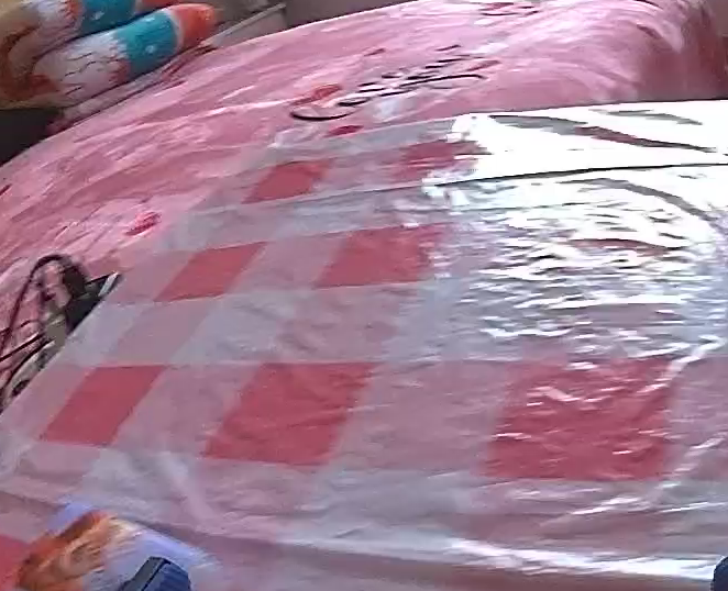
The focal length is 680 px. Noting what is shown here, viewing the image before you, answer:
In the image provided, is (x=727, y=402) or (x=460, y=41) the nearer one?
(x=727, y=402)

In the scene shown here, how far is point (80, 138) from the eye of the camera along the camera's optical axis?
158.3 cm

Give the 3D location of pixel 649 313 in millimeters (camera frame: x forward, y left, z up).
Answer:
(239, -107, -5)

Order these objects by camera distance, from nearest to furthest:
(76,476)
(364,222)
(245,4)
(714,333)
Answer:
(714,333) → (76,476) → (364,222) → (245,4)

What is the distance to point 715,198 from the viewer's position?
294mm

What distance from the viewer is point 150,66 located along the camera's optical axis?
2.031 meters

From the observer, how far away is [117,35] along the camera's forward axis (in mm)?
1934

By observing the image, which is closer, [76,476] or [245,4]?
[76,476]

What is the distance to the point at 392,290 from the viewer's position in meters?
0.311

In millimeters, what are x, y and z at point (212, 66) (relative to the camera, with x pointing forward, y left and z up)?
(1834, 442, 657)

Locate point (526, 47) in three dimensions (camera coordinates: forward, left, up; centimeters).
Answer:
(96.5, -23.4, 38.3)

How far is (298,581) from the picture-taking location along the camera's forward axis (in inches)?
7.47

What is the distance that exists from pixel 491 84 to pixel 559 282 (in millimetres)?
600

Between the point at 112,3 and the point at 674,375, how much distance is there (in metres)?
2.146

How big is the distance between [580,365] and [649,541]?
0.261ft

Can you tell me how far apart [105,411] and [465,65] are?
2.612ft

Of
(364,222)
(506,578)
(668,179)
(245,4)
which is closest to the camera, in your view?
(506,578)

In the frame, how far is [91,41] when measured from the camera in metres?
1.881

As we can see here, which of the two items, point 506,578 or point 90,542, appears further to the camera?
point 90,542

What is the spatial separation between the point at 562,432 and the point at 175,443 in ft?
0.508

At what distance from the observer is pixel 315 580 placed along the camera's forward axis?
0.188m

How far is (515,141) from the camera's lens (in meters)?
0.414

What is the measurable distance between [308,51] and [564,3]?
1.924 feet
